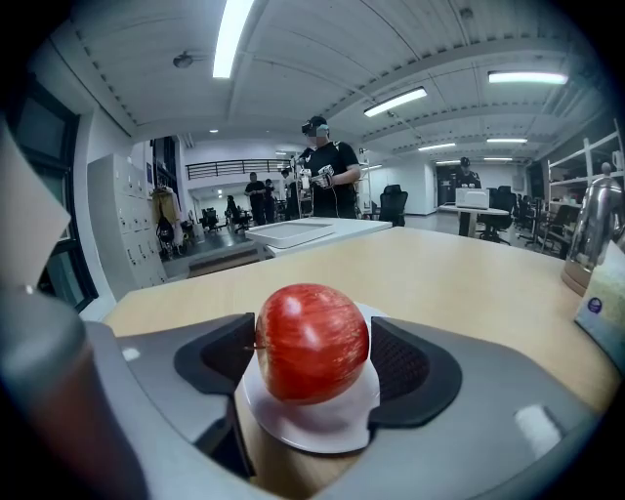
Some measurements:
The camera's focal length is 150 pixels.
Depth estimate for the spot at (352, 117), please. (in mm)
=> It's roughly 2770 mm from the lens.
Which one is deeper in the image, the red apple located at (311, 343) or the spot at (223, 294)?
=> The spot at (223, 294) is deeper.
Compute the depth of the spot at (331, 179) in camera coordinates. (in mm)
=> 1001 mm.
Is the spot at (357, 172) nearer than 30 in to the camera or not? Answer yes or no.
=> No.
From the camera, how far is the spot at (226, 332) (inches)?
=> Looks like 2.5 in.
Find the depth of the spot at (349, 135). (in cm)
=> 363.1 cm from the camera.
